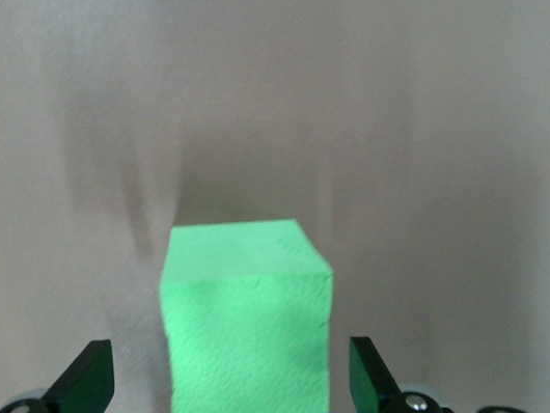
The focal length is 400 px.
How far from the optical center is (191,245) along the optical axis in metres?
0.15

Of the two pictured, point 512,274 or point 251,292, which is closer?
point 251,292

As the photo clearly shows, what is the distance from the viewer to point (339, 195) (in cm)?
19.7

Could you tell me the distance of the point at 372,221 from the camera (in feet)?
0.67

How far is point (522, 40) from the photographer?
7.67 inches

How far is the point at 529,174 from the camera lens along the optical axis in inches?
8.37

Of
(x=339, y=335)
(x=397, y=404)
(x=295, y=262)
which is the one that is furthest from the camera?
(x=339, y=335)

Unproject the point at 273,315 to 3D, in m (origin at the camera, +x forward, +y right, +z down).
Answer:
(0.129, -0.001, 0.035)

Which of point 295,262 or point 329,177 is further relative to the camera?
point 329,177

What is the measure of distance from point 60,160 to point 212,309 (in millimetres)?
102

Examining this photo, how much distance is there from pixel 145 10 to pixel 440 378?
0.24m

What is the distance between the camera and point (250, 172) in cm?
18.7

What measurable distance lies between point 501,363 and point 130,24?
26.7 centimetres

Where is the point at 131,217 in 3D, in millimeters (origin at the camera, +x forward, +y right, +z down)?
(182, -66, 5)

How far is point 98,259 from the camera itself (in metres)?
0.18

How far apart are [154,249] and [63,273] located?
1.70 inches

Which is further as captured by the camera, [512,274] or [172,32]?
[512,274]

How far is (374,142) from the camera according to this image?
19.4 cm

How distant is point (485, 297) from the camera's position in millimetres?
227

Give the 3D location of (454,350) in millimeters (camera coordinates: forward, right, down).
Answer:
(232, 101, 81)

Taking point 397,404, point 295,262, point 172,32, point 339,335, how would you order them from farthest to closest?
point 339,335 → point 172,32 → point 295,262 → point 397,404

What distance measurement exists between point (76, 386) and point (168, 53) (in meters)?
0.13

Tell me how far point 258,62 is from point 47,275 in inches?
5.42
